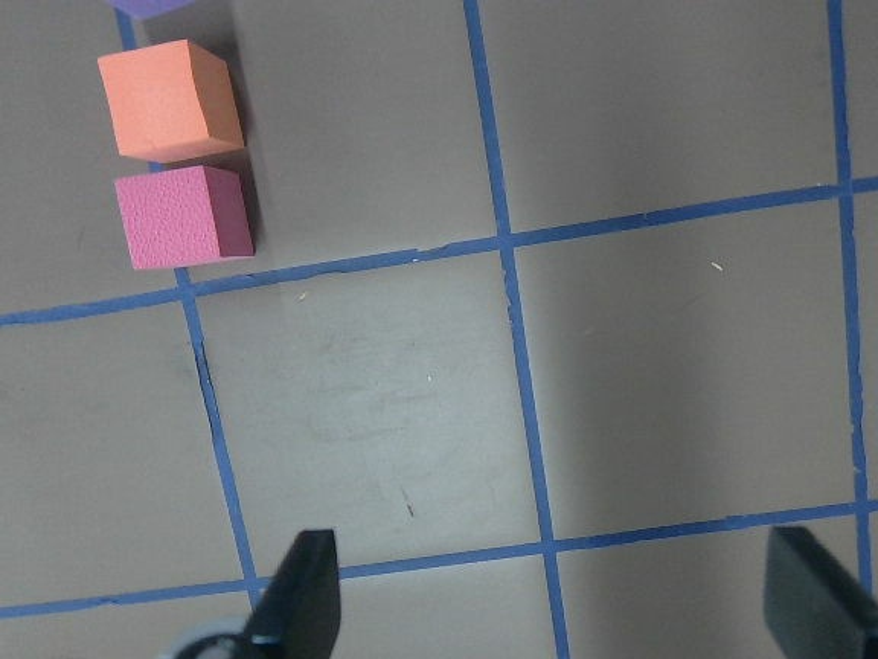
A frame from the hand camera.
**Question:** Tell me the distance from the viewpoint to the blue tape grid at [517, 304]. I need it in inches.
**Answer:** 20.5 inches.

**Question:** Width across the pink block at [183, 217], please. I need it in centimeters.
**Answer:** 7.9 centimeters.

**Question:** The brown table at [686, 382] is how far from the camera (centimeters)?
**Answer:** 52.8 centimeters.

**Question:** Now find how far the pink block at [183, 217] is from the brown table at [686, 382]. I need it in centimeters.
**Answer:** 36.5 centimeters.

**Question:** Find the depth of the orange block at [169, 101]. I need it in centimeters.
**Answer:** 45.1 centimeters.

